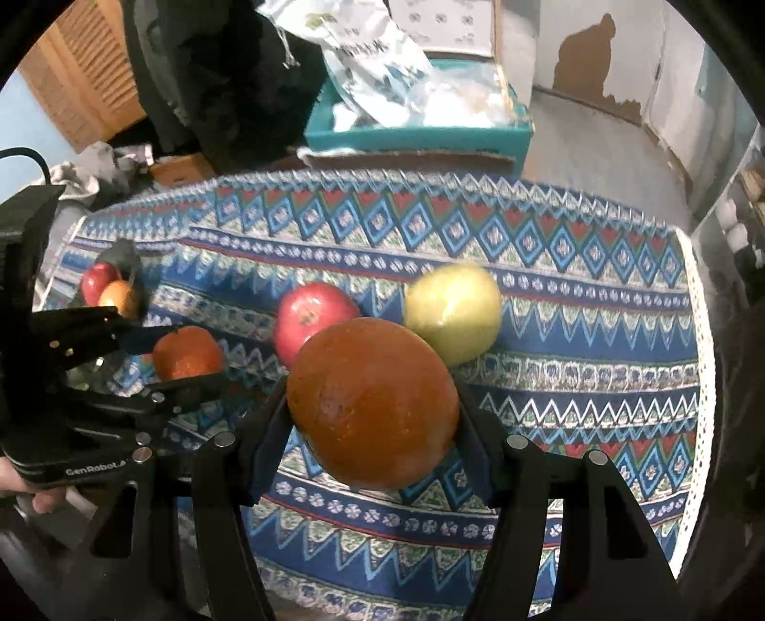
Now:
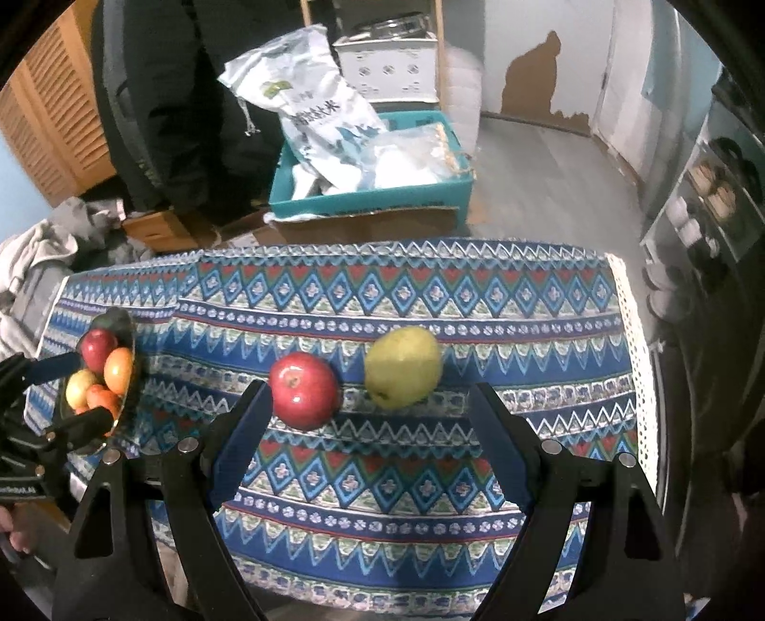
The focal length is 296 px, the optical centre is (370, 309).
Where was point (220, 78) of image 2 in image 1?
[259, 8]
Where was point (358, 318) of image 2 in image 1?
[399, 254]
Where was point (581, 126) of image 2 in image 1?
[632, 114]
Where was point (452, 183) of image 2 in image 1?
[509, 130]
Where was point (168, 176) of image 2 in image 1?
[196, 112]
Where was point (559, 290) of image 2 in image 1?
[629, 255]
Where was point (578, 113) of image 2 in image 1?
[630, 101]
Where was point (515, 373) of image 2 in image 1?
[580, 343]
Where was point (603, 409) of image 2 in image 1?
[668, 400]
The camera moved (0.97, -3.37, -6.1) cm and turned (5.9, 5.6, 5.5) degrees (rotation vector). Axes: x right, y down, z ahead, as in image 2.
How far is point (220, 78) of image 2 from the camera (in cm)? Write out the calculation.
Match in image 1: (259, 8)
Lens distortion: too large to triangulate
Estimated depth ≈ 34.1 cm
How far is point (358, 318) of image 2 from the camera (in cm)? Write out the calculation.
Match in image 1: (399, 254)
Lens distortion: small
Corrected for the turn = (399, 254) rotated by (-5.9, -5.6, -5.5) degrees = (366, 284)
Disparity in y = 284 − 318 = -34 px
Pixels from centre = 284 − 309 = -25 px
Depth = (focal length × move down − pixels from centre × move ahead) / disparity = (296 × (-3.37) − (-25) × (-6.1)) / (-34) = (-997.52 − 152.5) / (-34) = -1150.02 / (-34) = 33.8 cm
